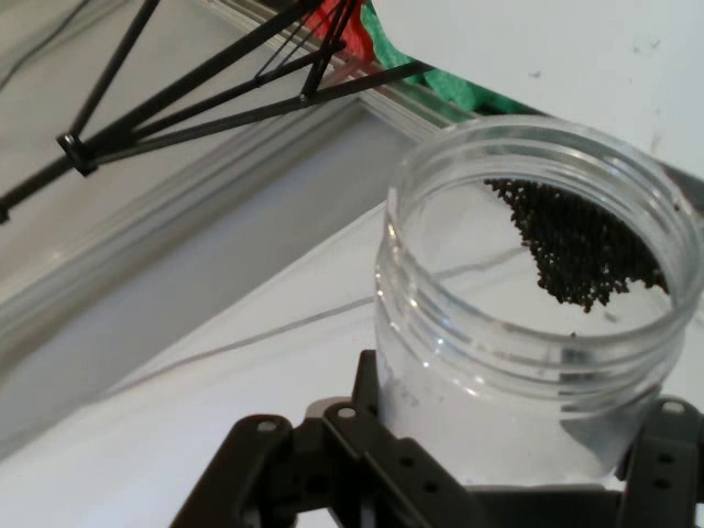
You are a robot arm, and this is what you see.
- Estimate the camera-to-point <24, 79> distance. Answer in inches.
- about 101.0 in
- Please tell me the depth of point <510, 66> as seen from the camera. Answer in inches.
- about 23.9 in
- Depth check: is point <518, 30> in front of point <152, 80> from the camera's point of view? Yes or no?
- yes
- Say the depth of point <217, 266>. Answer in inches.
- about 40.7 in
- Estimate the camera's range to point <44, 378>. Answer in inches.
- about 40.2 in
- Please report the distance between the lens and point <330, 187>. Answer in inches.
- about 41.4 in
